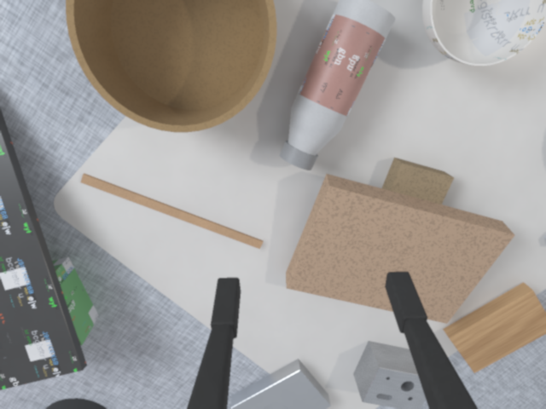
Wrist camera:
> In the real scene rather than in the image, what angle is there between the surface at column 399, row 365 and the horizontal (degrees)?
90
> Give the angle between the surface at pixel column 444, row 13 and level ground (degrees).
0
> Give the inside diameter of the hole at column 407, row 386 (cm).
1.4
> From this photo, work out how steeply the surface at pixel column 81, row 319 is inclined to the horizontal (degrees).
90
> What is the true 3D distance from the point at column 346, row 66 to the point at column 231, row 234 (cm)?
18.4
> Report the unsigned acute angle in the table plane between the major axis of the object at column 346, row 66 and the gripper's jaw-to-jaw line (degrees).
64
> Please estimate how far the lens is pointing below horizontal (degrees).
68
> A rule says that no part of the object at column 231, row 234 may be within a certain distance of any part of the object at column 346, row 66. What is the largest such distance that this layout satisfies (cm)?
8.9
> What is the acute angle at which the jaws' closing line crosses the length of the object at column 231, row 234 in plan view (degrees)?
27
